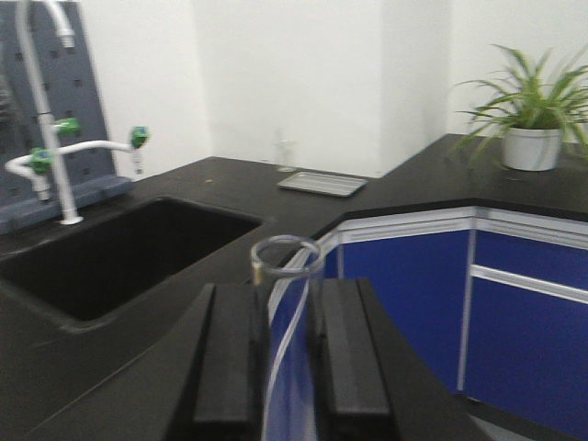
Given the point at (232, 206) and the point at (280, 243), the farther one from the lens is the point at (232, 206).
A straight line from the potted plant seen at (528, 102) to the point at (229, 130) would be 0.97 metres long.
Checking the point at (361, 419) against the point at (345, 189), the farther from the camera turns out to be the point at (345, 189).
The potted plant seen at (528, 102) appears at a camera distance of 1.31 metres.
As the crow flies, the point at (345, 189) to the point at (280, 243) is 1.17 metres.
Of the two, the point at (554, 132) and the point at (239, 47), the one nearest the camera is the point at (554, 132).
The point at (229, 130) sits 1.67 metres from the camera.
